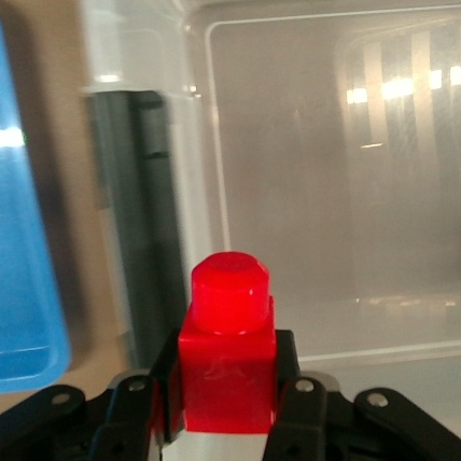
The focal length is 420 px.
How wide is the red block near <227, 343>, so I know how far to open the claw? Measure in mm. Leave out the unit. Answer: 31
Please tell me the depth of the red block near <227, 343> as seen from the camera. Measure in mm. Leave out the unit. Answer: 132
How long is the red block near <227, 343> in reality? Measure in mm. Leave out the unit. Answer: 59
